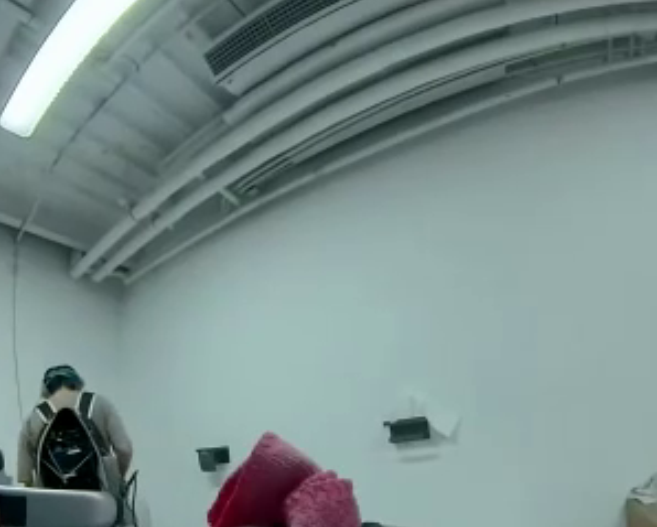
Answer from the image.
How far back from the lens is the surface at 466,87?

Estimated at 163cm.

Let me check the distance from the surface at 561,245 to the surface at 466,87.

92cm or so.

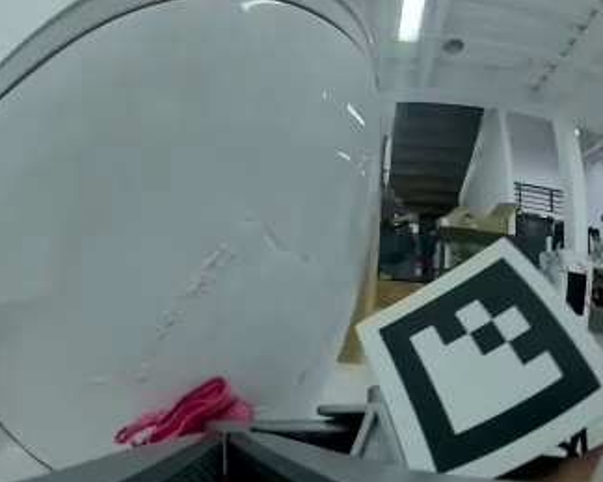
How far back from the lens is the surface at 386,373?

Estimated at 8cm.

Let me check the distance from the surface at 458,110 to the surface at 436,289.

449cm or so.

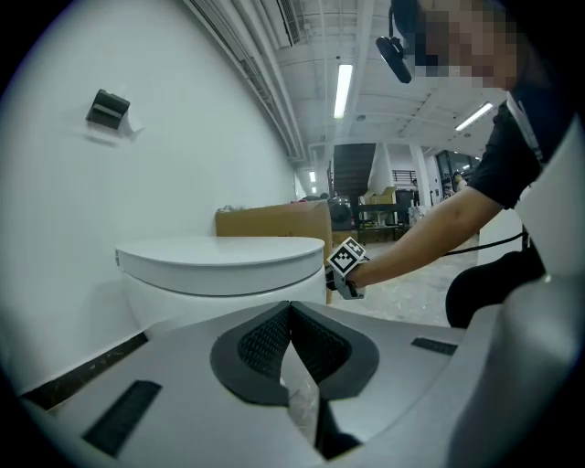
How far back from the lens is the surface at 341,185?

Estimated at 446cm.

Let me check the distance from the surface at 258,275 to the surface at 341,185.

500cm or so.

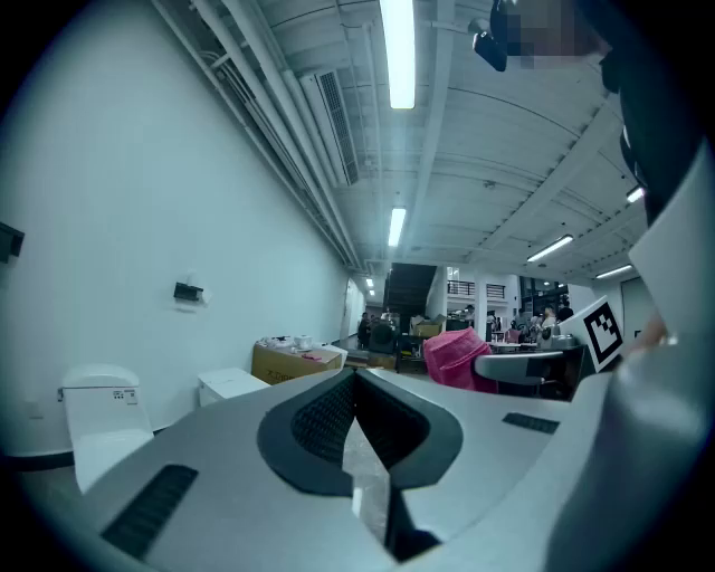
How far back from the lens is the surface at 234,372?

Estimated at 109cm.

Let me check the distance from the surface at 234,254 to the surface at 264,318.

77cm or so.

